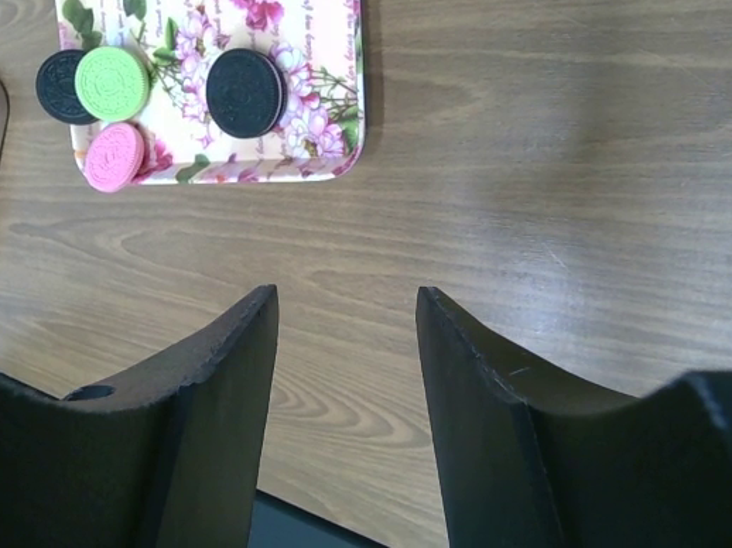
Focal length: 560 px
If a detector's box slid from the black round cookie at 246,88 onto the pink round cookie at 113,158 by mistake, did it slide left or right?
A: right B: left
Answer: B: left
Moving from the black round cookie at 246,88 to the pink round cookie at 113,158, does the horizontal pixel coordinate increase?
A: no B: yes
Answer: A: no
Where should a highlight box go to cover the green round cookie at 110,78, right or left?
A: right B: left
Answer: B: left
